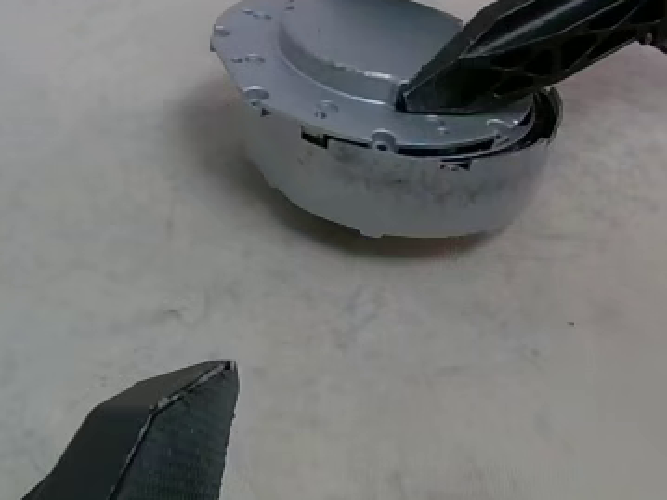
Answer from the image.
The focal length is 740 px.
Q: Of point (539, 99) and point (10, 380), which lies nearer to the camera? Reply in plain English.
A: I'd say point (10, 380).
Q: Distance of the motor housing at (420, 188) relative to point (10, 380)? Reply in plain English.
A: The distance is about 10.7 centimetres.
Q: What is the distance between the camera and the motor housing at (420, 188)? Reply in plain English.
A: Roughly 18.9 centimetres.
